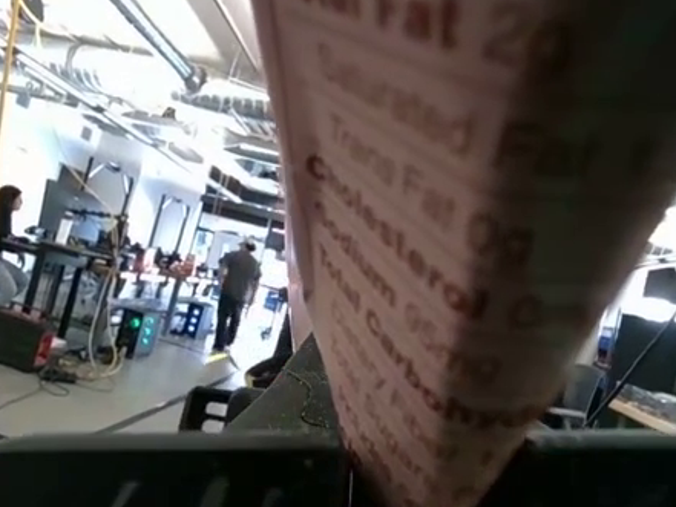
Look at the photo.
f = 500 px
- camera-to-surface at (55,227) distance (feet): 11.5
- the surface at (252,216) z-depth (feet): 16.1
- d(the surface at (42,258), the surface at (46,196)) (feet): 1.5
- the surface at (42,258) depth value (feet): 11.4
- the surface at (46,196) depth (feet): 11.6
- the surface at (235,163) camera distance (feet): 16.4
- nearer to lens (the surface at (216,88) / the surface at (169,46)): surface at (169,46)
